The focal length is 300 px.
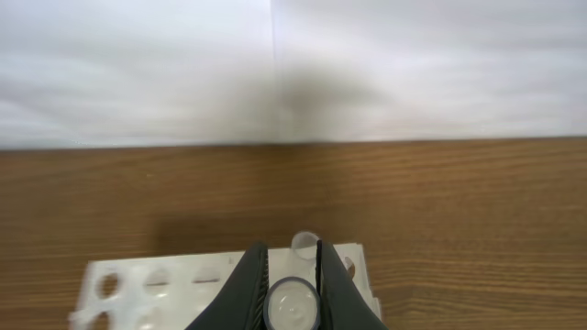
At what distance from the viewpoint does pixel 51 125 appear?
323 mm

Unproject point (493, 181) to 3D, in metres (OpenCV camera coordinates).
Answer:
(0.219, 0.015, 0.323)

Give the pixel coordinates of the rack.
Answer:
(138, 284)

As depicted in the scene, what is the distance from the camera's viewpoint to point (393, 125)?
0.331 metres

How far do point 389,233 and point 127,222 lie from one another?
26.8 cm

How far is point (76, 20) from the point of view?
0.218m

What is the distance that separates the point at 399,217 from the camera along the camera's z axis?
0.306m

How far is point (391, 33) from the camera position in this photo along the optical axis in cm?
23.4

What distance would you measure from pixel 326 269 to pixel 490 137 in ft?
1.167

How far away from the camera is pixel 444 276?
27.6 centimetres

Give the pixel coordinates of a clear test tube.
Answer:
(292, 307)

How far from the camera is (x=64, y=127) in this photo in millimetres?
326

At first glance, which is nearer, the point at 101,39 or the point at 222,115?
the point at 101,39

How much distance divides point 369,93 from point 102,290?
26.7 centimetres

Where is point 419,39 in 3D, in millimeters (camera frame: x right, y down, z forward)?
(102, -102, 238)

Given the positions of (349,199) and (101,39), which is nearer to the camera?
(101,39)

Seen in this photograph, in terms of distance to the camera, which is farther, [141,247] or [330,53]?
[141,247]

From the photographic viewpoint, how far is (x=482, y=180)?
32.5cm

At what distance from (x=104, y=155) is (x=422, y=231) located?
1.191 ft
